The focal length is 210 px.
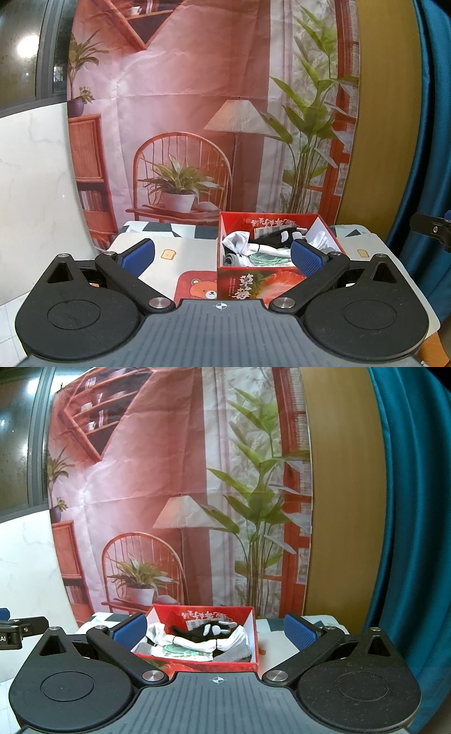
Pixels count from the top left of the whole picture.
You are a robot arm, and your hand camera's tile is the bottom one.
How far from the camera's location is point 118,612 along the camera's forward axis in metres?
0.967

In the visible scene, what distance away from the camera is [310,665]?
61 mm

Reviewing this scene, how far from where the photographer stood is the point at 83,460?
2.410 feet

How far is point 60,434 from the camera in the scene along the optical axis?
692 millimetres

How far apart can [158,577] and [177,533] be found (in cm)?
21.4

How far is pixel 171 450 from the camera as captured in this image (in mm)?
697

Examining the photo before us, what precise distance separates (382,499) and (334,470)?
20.2 centimetres

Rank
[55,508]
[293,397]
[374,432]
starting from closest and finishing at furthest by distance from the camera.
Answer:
[374,432]
[293,397]
[55,508]

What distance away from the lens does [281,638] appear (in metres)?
0.631

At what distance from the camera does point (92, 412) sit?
0.651 metres

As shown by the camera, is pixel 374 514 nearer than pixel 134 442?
Yes

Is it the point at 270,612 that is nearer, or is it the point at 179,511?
the point at 179,511

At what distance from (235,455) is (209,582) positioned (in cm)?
51.0

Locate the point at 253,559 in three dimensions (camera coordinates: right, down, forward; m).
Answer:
(0.144, -0.017, 0.803)

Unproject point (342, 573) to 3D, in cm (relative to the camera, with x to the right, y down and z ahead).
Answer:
(47.6, 3.5, 69.1)

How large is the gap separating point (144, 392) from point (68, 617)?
4.454 feet

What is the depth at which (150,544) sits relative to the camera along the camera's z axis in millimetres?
828
